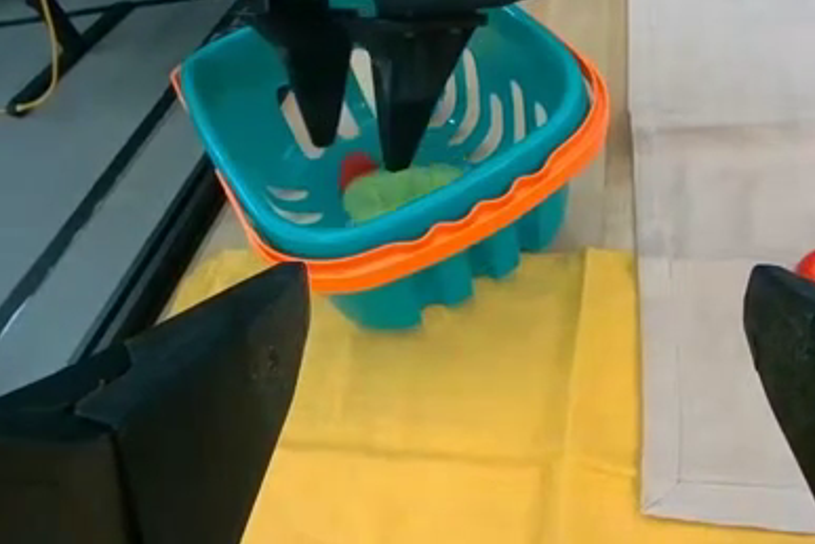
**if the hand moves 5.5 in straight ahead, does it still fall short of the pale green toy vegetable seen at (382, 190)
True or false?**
true

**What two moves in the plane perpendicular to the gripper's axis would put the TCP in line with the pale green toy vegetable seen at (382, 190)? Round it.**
left: 0.06 m, down: 0.08 m

